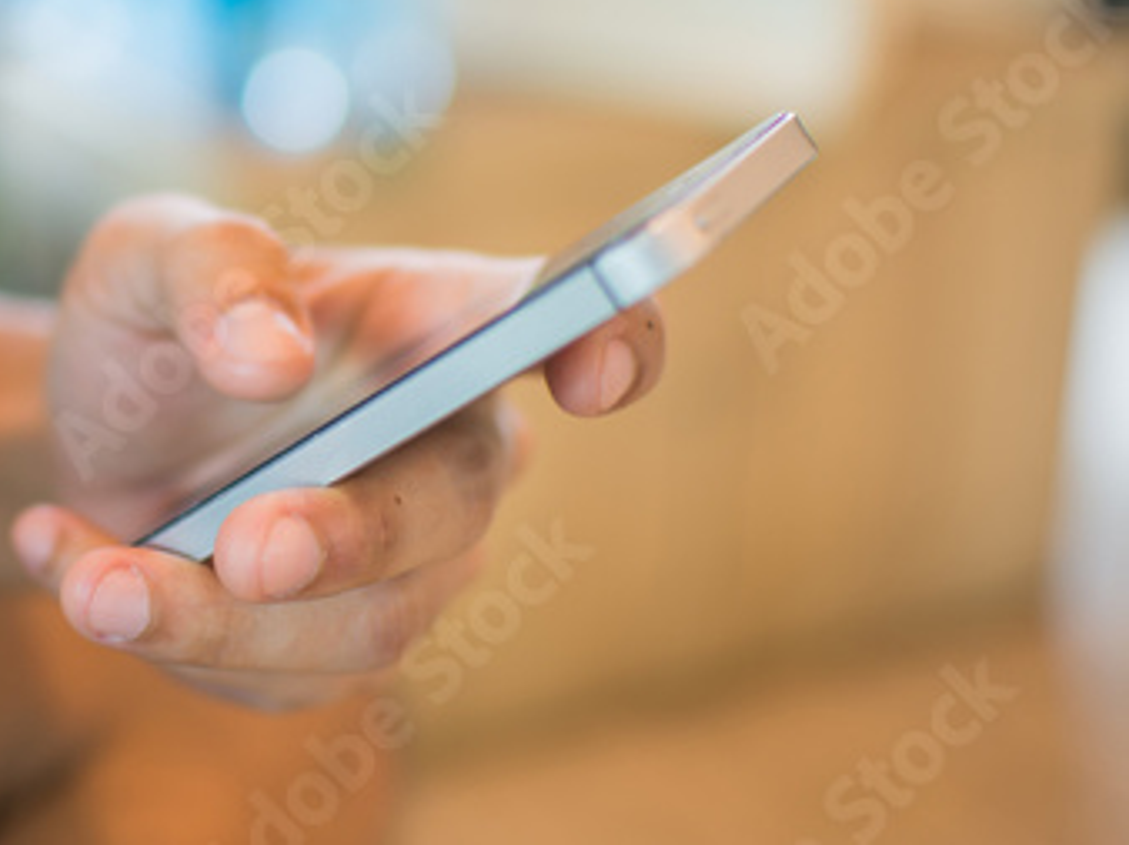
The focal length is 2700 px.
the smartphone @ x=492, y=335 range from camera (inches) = 14.5
